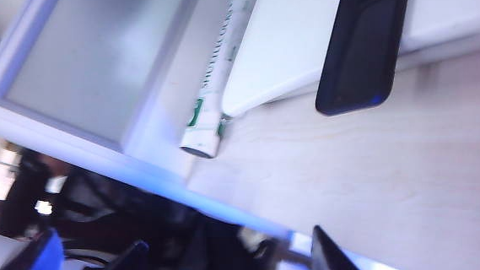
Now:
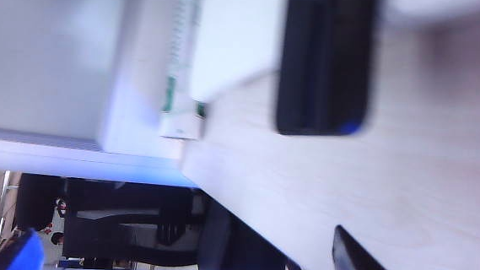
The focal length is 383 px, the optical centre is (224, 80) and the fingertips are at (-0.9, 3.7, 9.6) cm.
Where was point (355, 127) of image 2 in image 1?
[381, 101]
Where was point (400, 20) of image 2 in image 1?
[416, 44]
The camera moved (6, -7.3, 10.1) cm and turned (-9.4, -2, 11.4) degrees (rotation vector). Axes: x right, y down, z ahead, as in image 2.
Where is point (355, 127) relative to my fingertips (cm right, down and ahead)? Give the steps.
Match in image 1: (381, 101)
Lens distortion: small
With the camera's turn undone = (381, 101) rotated by (9.4, 2, -11.4) degrees = (393, 4)
Shift in y = 4 - 127 = -123 px
Pixels from centre = 4 - 80 = -76 px
Depth = (focal length * move down - pixels from centre * move ahead) / shift = (383 * (-7.3) - (-76) * 10.1) / (-123) = (-2795.9 - (-767.6)) / (-123) = -2028.3 / (-123) = 16.5 cm
Right of the camera = (x - centre x) * depth / focal length = (355 - 224) * 16.5 / 383 = 5.6 cm
Down from the camera = (y - centre y) * depth / focal length = (127 - 80) * 16.5 / 383 = 2.0 cm
Offset = (right, down, depth) - fingertips = (5.6, 2.0, 16.5) - (-0.9, 3.7, 9.6) = (6.5, -1.7, 6.9) cm
Is that point where the fingertips would close? no
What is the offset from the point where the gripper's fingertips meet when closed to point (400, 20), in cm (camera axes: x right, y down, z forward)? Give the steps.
Match in image 1: (416, 44)
Lens distortion: small
With the camera's turn undone = (416, 44) rotated by (9.4, 2, -11.4) degrees = (423, -63)
Shift in y = -63 - 20 = -83 px
Pixels from centre = -63 - 80 = -143 px
Depth = (focal length * move down - pixels from centre * move ahead) / shift = (383 * (-7.3) - (-143) * 10.1) / (-83) = (-2795.9 - (-1444.3)) / (-83) = -1351.6 / (-83) = 16.3 cm
Right of the camera = (x - centre x) * depth / focal length = (400 - 224) * 16.3 / 383 = 7.5 cm
Down from the camera = (y - centre y) * depth / focal length = (20 - 80) * 16.3 / 383 = -2.6 cm
Offset = (right, down, depth) - fingertips = (7.5, -2.6, 16.3) - (-0.9, 3.7, 9.6) = (8.4, -6.3, 6.7) cm
Is that point where the fingertips would close? no
